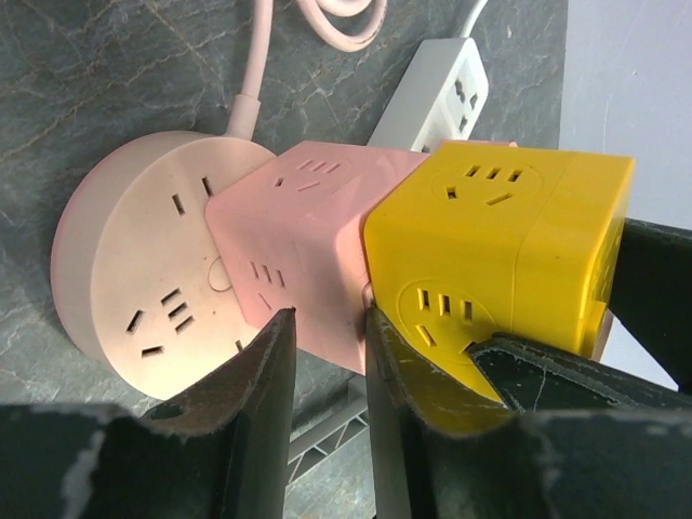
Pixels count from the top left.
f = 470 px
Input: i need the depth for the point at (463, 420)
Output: 6.7 cm
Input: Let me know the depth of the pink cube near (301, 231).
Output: 13.6 cm
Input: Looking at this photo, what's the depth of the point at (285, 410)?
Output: 11.2 cm
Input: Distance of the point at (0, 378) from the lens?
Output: 15.0 cm
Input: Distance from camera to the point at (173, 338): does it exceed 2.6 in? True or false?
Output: True
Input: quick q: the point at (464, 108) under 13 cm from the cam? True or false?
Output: False
